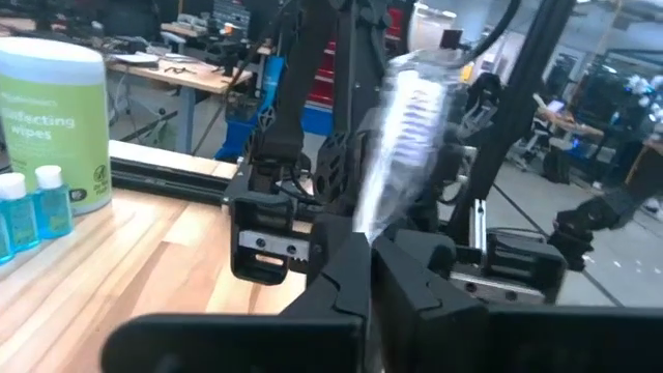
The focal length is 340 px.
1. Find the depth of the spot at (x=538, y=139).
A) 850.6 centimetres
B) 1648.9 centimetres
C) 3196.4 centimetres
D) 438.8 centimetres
D
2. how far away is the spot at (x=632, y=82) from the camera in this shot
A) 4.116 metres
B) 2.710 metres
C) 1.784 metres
A
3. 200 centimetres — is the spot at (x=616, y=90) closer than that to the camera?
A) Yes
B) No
B
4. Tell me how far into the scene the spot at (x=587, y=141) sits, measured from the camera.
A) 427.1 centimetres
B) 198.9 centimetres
A
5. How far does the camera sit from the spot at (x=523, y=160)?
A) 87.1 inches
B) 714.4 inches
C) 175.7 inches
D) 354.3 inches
C
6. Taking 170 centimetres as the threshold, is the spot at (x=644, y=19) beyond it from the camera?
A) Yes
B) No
A
